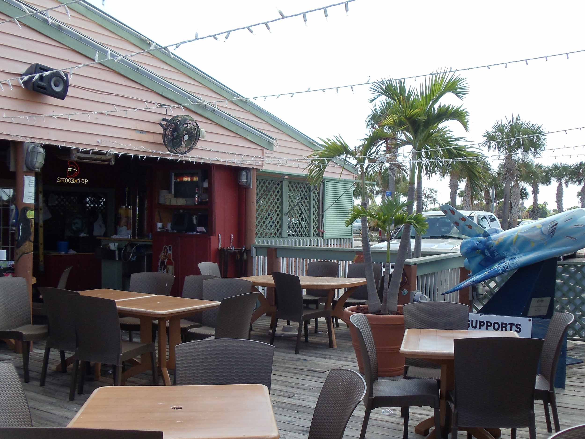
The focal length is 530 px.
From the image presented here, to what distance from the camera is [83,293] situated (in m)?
5.27

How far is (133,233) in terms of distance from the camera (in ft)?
32.0

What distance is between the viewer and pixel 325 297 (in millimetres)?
7129

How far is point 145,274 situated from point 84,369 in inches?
58.2

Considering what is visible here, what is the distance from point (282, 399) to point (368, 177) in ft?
10.7

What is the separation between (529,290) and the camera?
482 centimetres

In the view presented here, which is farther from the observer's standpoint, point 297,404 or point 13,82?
point 13,82

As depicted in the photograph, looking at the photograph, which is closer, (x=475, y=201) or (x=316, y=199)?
(x=316, y=199)

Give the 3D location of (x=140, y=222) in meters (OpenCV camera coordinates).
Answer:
(-2.82, 0.05, 9.80)

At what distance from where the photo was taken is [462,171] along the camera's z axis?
5.94 m

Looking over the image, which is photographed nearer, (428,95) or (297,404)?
(297,404)

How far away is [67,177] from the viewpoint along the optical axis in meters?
9.79

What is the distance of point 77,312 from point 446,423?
2872 millimetres

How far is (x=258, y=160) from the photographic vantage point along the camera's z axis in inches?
341

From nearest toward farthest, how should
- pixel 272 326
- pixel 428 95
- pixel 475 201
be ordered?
pixel 428 95 → pixel 272 326 → pixel 475 201

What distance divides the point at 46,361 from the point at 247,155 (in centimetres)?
471

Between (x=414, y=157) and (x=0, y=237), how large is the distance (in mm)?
6580

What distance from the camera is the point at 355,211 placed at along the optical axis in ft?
16.4

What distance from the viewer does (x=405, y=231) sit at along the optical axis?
197 inches

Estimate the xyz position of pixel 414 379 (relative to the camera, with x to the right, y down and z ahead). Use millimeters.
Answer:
(851, 1116, 3693)

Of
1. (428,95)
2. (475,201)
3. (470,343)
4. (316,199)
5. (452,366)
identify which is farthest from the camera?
(475,201)

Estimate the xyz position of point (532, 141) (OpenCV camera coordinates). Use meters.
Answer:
(10.50, -3.42, 23.17)

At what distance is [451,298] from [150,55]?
8023 millimetres
